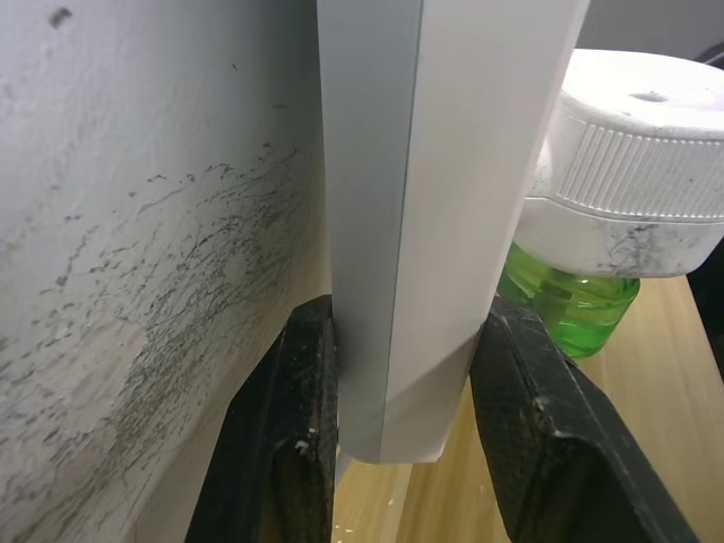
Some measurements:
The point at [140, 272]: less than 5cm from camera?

nope

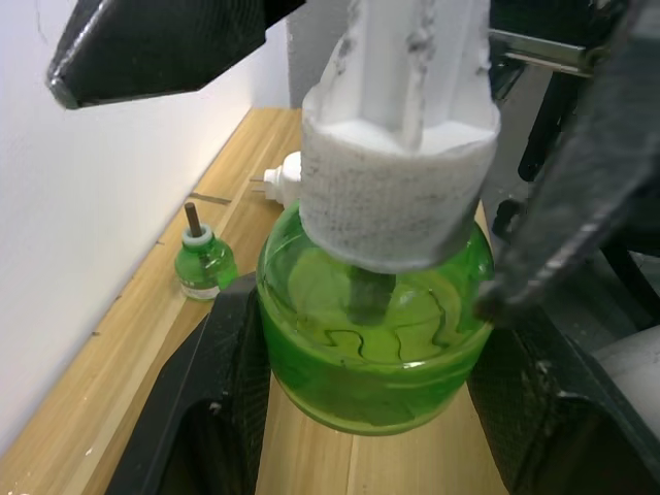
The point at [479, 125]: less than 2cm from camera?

nope

